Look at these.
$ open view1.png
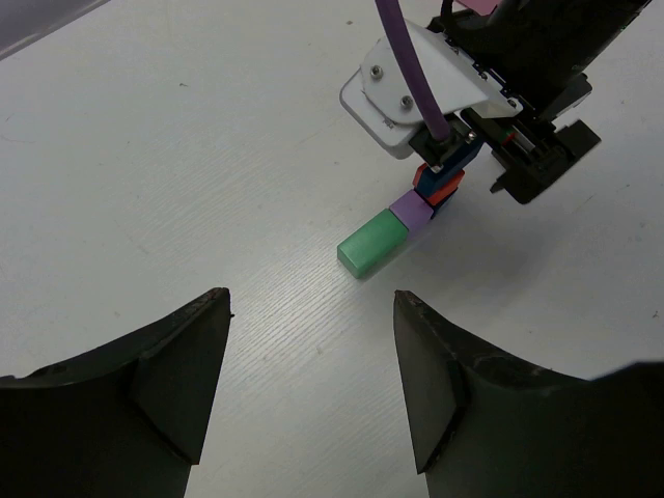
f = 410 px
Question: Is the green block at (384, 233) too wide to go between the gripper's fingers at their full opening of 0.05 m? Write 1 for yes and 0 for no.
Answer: 0

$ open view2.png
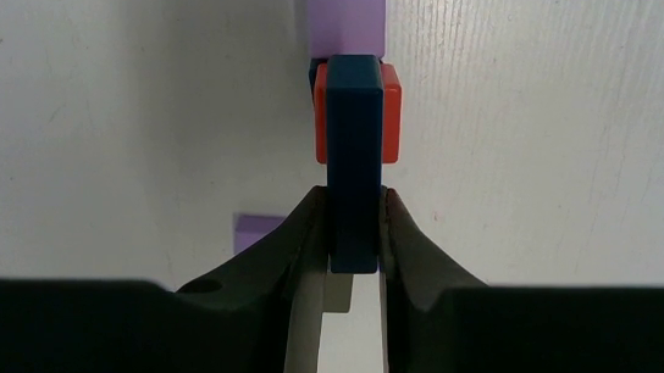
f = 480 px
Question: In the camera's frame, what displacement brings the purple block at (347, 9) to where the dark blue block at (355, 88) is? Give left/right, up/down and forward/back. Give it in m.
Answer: Right 0.006 m; down 0.037 m; back 0.059 m

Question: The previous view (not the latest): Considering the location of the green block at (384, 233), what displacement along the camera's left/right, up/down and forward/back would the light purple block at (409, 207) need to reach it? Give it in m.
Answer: Left 0.023 m; down 0.023 m; back 0.006 m

